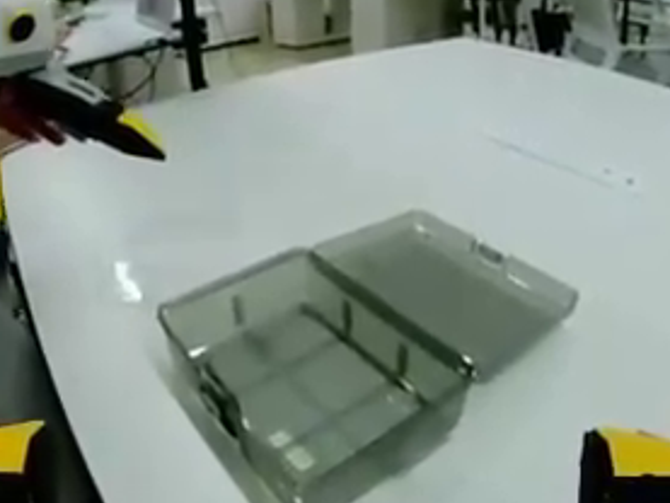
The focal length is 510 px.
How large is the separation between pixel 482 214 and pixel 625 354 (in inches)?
8.37

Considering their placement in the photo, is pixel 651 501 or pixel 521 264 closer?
pixel 651 501

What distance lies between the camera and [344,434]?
27.8 cm

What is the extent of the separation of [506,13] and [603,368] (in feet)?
13.748

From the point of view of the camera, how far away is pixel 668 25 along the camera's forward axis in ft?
6.730

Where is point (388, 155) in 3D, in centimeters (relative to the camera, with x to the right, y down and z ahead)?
(6.5, -11.5, 61.1)

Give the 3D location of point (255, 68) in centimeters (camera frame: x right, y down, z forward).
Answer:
(-67.1, -153.2, 408.0)

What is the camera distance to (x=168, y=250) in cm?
44.5

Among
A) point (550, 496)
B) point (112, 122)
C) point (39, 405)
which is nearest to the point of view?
point (550, 496)

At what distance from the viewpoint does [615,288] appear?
0.374 metres

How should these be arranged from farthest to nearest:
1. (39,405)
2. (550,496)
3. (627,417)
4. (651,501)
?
(39,405), (627,417), (550,496), (651,501)

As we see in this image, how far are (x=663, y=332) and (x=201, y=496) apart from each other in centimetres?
33.2

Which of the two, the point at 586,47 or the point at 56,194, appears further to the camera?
the point at 586,47

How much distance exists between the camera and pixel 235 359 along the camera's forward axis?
0.330m

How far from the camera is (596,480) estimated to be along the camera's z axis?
0.370 ft

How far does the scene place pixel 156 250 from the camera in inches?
17.53

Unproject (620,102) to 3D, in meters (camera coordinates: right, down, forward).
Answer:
(0.530, -0.263, 0.812)

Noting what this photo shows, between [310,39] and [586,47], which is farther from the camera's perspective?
[310,39]

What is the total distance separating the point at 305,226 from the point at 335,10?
4891 mm

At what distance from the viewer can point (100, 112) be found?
13.45 inches

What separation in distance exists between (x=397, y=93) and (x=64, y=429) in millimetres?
738

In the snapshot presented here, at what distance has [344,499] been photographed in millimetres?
235

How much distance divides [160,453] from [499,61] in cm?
107.4
